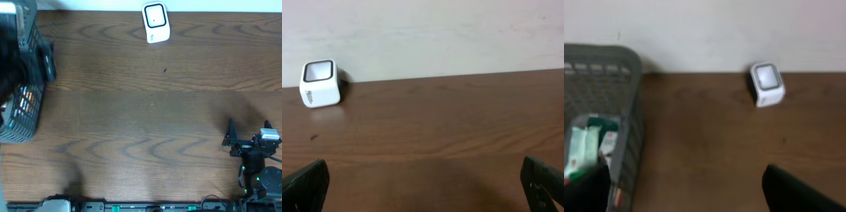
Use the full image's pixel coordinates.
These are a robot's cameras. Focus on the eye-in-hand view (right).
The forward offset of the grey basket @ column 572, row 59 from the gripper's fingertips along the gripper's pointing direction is 33.7 cm.
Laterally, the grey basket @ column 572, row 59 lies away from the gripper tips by 24.2 cm left.
